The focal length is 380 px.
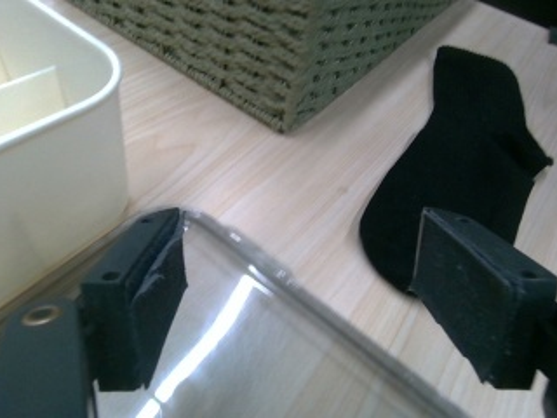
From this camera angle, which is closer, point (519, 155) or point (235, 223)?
point (235, 223)

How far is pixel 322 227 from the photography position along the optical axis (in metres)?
0.205

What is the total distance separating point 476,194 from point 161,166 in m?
0.189

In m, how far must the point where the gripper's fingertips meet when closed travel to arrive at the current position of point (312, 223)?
0.093

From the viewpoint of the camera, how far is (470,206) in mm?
227

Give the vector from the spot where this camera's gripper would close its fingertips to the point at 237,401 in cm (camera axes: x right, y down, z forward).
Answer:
(-2.2, 6.8, 3.2)

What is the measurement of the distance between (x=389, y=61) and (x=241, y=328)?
0.267 meters

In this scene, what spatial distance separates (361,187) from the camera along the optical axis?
229mm

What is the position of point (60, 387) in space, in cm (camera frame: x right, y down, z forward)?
(-3.0, 2.5, 5.1)

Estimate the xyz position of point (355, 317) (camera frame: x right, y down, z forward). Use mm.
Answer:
(36, 50, 176)

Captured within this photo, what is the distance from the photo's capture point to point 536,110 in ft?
1.055

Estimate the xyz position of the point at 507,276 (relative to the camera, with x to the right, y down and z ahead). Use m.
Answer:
(0.042, 0.012, 0.070)

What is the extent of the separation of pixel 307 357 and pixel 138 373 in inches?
4.02

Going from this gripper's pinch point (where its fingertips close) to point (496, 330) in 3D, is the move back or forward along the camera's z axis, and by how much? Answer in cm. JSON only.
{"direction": "back", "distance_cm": 4.1}

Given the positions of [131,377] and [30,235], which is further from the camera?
[30,235]

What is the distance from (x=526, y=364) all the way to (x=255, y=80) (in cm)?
20.3

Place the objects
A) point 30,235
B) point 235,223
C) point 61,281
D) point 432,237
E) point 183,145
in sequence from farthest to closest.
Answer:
point 183,145 → point 235,223 → point 61,281 → point 30,235 → point 432,237

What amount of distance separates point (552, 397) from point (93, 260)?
16.5cm

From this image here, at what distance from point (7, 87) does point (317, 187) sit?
160 mm

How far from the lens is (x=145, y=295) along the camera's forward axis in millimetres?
73

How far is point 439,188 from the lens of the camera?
0.231 metres

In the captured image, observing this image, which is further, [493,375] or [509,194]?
[509,194]

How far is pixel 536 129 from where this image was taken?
30.2 centimetres

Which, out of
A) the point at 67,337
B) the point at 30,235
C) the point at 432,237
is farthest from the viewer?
the point at 30,235

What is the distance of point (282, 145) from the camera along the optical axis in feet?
0.787

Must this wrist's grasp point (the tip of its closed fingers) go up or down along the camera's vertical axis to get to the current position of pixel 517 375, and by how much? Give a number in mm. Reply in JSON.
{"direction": "down", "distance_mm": 25}

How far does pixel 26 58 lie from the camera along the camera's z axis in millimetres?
185
